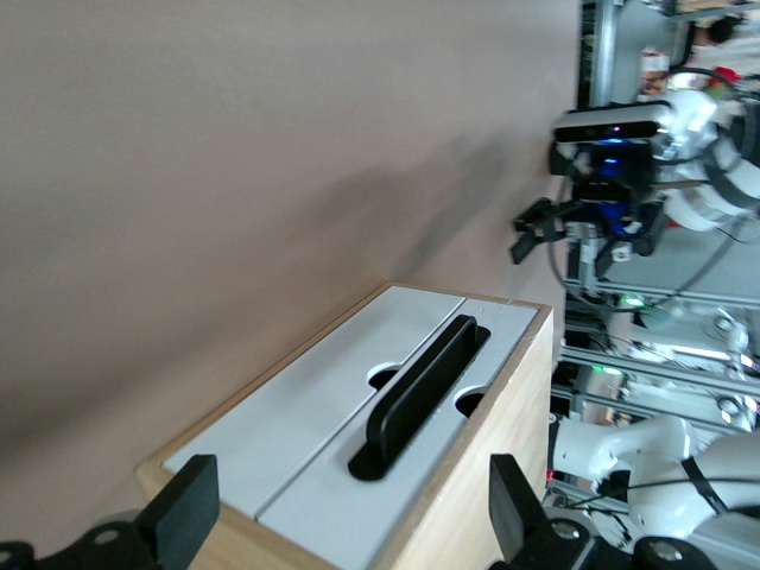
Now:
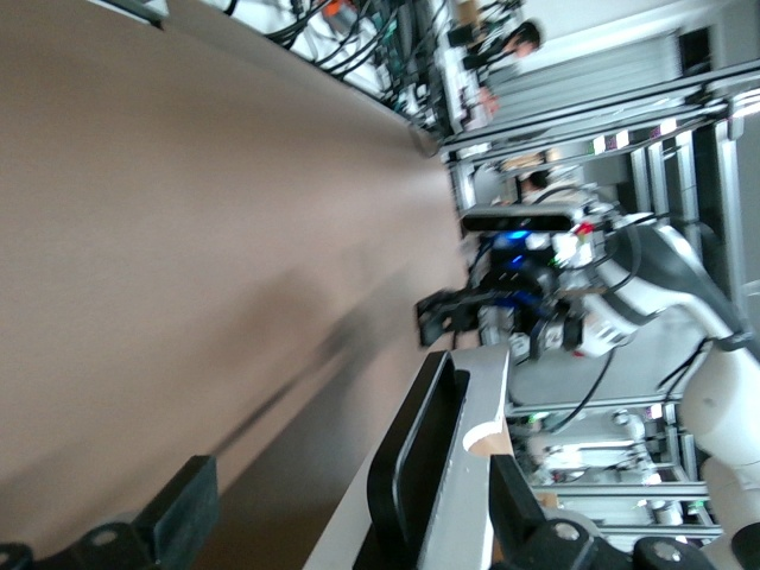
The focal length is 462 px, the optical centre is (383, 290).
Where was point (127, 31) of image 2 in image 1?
out of view
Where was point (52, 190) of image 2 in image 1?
out of view
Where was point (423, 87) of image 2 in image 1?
out of view
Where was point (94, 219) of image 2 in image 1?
out of view
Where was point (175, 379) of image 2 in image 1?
[204, 108]
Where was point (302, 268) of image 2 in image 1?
[351, 48]
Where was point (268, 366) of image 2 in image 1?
[300, 129]
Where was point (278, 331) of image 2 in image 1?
[314, 101]
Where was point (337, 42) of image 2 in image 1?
out of view
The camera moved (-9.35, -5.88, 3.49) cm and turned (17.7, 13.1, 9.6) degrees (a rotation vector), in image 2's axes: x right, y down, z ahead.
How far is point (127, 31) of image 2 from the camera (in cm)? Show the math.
Same point in image 1: out of view, so can't triangulate
Depth by eye ≈ 29.4 cm
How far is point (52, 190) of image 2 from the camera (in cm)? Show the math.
Same point in image 1: out of view, so can't triangulate
Depth by eye ≈ 23.3 cm
